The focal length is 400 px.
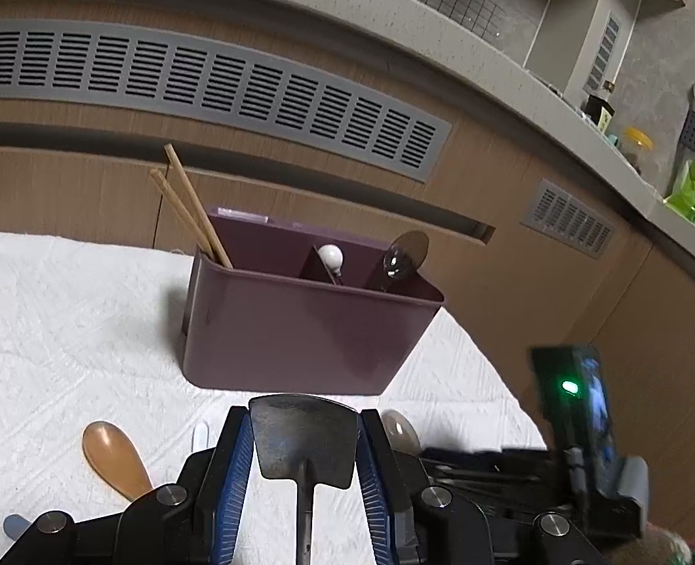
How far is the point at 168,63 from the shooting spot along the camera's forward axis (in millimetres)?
303

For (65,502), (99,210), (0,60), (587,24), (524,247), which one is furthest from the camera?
(587,24)

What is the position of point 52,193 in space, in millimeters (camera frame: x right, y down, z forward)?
(-293, -98, 322)

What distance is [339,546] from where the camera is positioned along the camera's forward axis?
0.210m

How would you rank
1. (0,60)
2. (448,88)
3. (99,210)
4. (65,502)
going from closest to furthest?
(65,502)
(0,60)
(99,210)
(448,88)

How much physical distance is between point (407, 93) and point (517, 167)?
0.671 ft

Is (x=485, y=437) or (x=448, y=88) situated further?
(x=448, y=88)

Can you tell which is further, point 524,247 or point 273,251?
point 524,247

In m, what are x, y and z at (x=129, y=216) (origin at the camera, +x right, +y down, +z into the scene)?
(-0.224, -0.073, 0.373)

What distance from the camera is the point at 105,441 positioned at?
190 millimetres

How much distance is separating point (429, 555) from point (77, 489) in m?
0.205

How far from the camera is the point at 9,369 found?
20.1 cm

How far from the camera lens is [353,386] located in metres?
0.327

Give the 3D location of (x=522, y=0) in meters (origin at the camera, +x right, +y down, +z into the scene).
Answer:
(0.541, -0.834, 0.895)

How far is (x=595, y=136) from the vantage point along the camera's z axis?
49.4 cm

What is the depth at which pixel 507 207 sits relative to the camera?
0.545 m

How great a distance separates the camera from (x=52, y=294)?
0.277m

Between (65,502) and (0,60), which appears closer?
(65,502)

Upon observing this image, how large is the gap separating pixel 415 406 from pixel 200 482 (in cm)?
29.9

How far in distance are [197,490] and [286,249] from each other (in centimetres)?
25.2

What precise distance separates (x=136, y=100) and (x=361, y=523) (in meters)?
0.395

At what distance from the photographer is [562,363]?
188mm

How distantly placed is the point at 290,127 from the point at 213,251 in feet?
0.679
